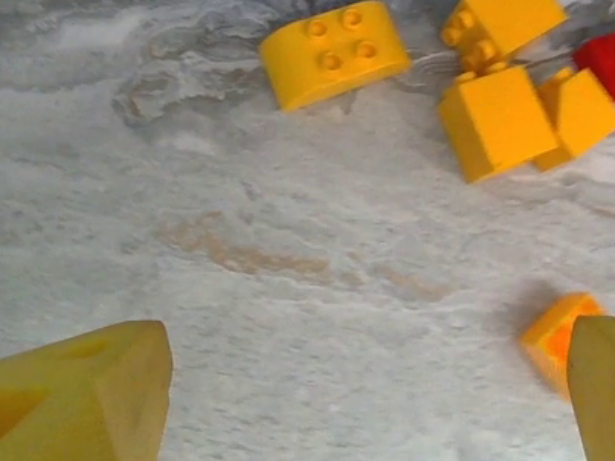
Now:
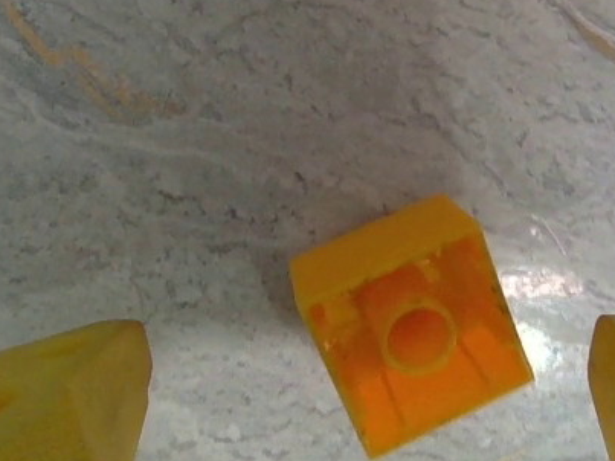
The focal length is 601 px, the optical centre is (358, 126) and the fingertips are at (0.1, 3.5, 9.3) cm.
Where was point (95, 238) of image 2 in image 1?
[436, 356]
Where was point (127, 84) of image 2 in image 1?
[431, 285]
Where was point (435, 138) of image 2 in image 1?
[553, 272]
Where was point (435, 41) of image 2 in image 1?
[538, 232]
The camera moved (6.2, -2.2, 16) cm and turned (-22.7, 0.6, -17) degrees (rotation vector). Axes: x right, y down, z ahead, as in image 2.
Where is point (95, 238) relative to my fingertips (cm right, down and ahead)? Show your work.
Match in image 1: (436, 356)
Lens distortion: small
Without the rotation = (436, 356) rotated by (22.7, -0.6, 17) degrees = (393, 121)
Parallax in x = 393 - 95 = 298 px
Pixels from centre = 393 - 358 = 35 px
Depth = (focal length · move right - pixels from centre · move ahead) / parallax = (601 · 6.2 - 35 · 16) / 298 = (3726.2 - 560) / 298 = 3166.2 / 298 = 10.6 cm
Right of the camera = (x - centre x) · depth / focal length = (95 - 358) · 10.6 / 601 = -4.6 cm
Down from the camera = (y - centre y) · depth / focal length = (238 - 126) · 10.6 / 601 = 2.0 cm
Offset = (right, down, depth) - fingertips = (-4.6, 2.0, 10.6) - (0.1, 3.5, 9.3) = (-4.7, -1.5, 1.3) cm
Between the fingers? no
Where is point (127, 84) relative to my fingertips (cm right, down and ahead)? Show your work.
Match in image 1: (431, 285)
Lens distortion: small
Without the rotation = (431, 285) rotated by (22.7, -0.6, 17) degrees = (409, 59)
Parallax in x = 409 - 127 = 282 px
Pixels from centre = 409 - 358 = 51 px
Depth = (focal length · move right - pixels from centre · move ahead) / parallax = (601 · 6.2 - 51 · 16) / 282 = (3726.2 - 816) / 282 = 2910.2 / 282 = 10.3 cm
Right of the camera = (x - centre x) · depth / focal length = (127 - 358) · 10.3 / 601 = -4.0 cm
Down from the camera = (y - centre y) · depth / focal length = (84 - 126) · 10.3 / 601 = -0.7 cm
Offset = (right, down, depth) - fingertips = (-4.0, -0.7, 10.3) - (0.1, 3.5, 9.3) = (-4.1, -4.2, 1.0) cm
Between the fingers? no
